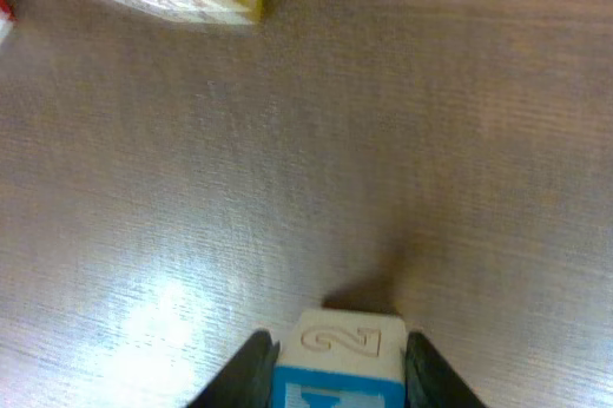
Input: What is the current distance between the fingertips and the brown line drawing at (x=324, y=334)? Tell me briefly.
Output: The brown line drawing at (x=324, y=334) is located 5 millimeters from the end effector's fingertips.
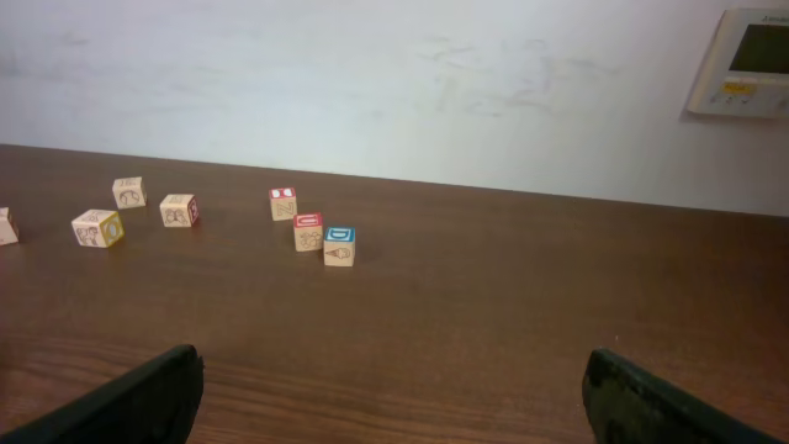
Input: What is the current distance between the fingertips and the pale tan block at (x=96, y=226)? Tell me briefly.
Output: The pale tan block at (x=96, y=226) is located 448 millimeters from the end effector's fingertips.
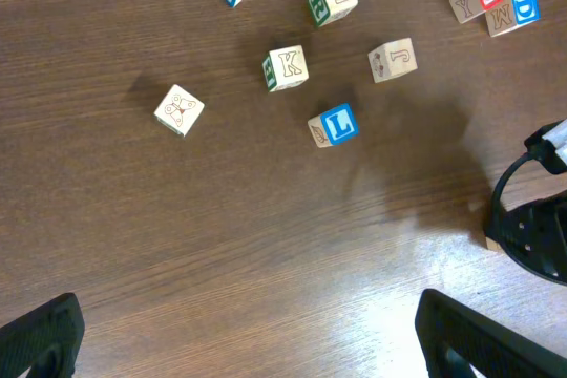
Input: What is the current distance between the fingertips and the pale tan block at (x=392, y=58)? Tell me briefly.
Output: The pale tan block at (x=392, y=58) is located 304 millimeters from the end effector's fingertips.
